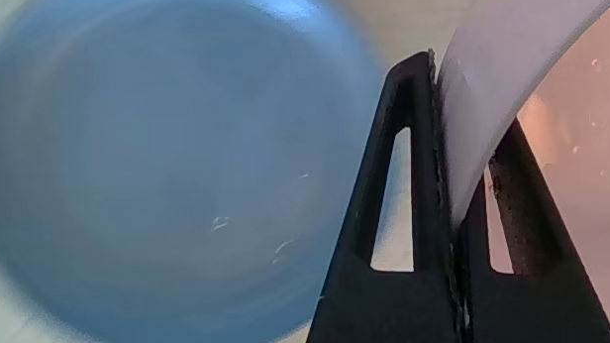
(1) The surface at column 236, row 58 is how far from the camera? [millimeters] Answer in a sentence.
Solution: The depth of the surface at column 236, row 58 is 322 mm.
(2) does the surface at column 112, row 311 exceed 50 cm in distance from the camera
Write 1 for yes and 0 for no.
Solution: 0
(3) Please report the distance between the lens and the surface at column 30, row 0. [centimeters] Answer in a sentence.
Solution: Measured from the camera, the surface at column 30, row 0 is 30.6 cm away.
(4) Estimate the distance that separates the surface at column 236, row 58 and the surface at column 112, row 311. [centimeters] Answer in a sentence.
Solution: The 3D distance between the surface at column 236, row 58 and the surface at column 112, row 311 comes to 13.5 cm.
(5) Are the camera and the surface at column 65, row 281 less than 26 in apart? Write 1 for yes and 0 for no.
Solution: 1
